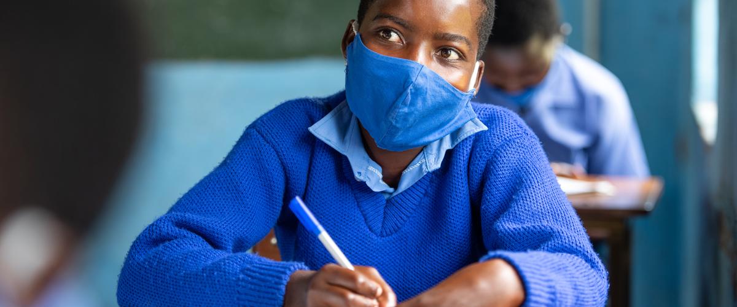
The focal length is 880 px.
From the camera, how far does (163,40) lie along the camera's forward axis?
3.91 meters

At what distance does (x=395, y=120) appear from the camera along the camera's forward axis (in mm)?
1245

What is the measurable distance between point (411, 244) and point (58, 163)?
0.60 metres

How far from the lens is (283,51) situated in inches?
153

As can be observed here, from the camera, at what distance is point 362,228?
1.30 metres

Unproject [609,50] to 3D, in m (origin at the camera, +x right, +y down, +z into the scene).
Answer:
(1.14, -0.49, 4.14)

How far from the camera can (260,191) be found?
1306 mm

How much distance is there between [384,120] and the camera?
1258 mm

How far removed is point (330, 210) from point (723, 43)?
141cm

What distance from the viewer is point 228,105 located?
13.2 feet

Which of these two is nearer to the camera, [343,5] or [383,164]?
[383,164]

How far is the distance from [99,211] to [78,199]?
0.04 m

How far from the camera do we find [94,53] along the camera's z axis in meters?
0.92

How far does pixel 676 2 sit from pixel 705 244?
1.72m

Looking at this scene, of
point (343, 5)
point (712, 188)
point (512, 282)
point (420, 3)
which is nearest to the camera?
point (512, 282)

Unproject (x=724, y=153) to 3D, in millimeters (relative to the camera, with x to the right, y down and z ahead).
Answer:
(857, 1, 2113)

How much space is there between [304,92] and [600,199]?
159 cm

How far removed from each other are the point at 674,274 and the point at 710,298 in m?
1.94

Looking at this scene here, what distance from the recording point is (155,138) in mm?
4020

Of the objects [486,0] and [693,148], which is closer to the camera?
[486,0]

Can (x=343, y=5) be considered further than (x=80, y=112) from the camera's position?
Yes

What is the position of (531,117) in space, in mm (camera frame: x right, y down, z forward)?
(603, -133, 3244)

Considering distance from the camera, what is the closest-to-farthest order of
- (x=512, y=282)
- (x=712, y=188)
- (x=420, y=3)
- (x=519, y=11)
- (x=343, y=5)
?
(x=512, y=282) → (x=420, y=3) → (x=712, y=188) → (x=519, y=11) → (x=343, y=5)
